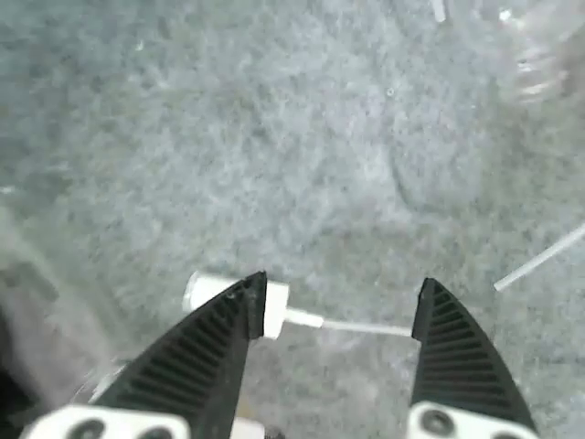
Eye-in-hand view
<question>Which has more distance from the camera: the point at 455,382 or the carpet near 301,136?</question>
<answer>It's the carpet near 301,136.</answer>
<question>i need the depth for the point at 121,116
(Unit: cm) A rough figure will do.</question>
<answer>Somewhere near 16 centimeters.</answer>
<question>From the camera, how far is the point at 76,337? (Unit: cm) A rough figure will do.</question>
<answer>Depth: 19 centimeters.</answer>
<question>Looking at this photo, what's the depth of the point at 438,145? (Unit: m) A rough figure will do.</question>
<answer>It's about 0.16 meters away.</answer>
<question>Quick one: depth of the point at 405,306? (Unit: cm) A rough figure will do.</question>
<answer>About 19 centimeters.</answer>
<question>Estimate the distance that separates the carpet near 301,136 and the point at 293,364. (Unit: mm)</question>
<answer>It's about 109 millimeters.</answer>
